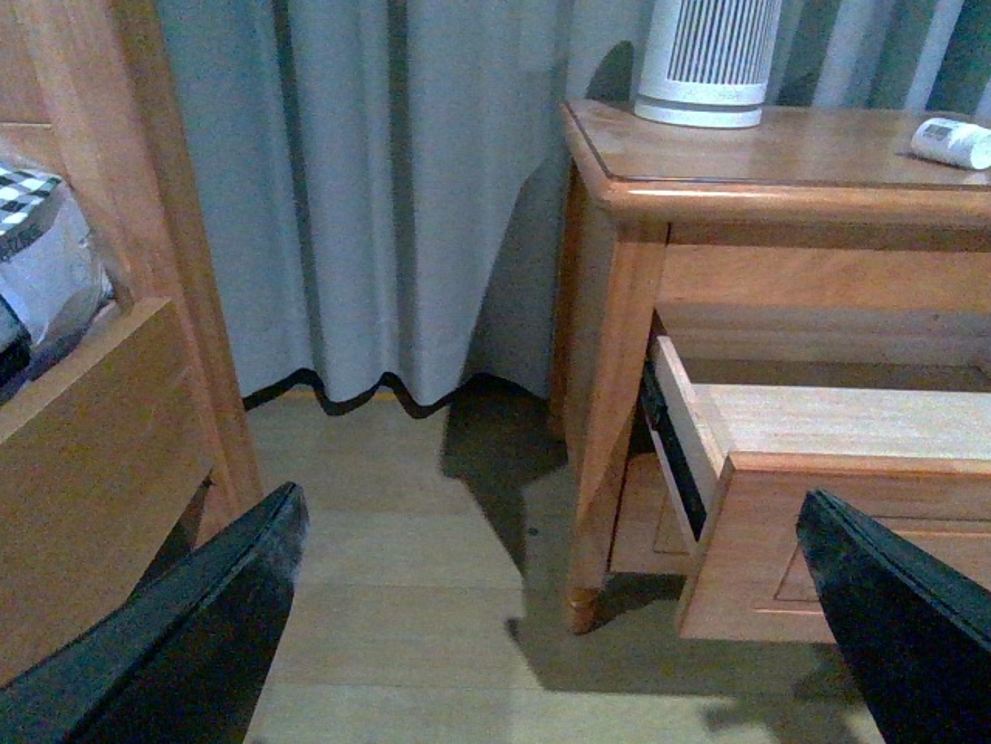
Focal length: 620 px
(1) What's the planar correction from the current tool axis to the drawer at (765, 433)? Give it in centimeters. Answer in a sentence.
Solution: It's 18.6 cm right and 18.4 cm down in the gripper's frame.
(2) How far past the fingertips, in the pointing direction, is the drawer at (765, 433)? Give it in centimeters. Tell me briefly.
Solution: About 28.7 cm along the axis.
